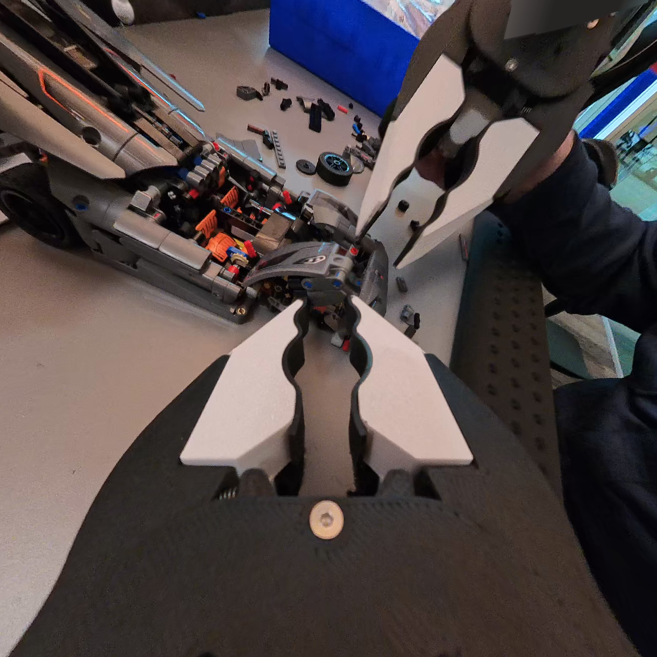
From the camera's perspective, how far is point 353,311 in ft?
0.394

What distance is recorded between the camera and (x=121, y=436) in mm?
145

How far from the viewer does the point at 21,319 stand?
154mm

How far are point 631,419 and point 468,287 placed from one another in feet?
0.613

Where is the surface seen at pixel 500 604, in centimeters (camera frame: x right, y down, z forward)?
(2.5, 4.0, 4.0)

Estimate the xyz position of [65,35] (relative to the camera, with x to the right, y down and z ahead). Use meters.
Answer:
(-0.135, -0.151, 0.141)

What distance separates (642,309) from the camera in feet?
1.032

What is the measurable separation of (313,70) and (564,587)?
61.6 cm

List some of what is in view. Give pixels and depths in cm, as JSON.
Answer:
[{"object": "large grey Lego car", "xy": [160, 227], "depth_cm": 15.5}, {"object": "black wheel", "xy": [334, 165], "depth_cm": 31.7}, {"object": "blue box", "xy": [337, 46], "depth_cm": 41.0}]

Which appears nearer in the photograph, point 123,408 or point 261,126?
point 123,408

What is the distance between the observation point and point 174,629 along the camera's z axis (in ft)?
0.125

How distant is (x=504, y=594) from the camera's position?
0.135 feet

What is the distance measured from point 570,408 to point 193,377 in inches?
15.54

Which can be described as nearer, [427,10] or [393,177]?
[393,177]

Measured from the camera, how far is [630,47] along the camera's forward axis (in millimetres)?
1245

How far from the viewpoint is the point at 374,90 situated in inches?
17.13

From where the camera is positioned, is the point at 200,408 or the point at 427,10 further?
the point at 427,10

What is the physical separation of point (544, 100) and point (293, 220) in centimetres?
15.9
